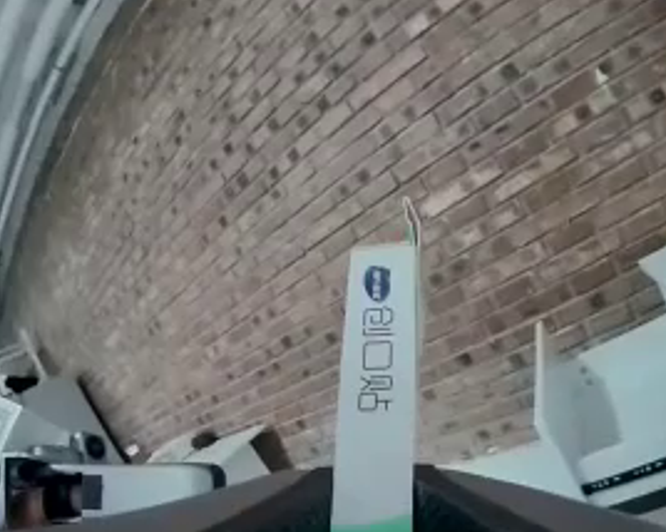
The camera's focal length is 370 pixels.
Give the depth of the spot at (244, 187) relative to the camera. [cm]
123 cm

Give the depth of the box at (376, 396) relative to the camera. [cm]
11 cm

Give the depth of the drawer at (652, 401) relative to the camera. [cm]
53 cm

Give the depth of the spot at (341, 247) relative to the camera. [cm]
111 cm

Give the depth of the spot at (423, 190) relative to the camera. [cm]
95 cm

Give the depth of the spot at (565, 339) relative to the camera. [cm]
85 cm

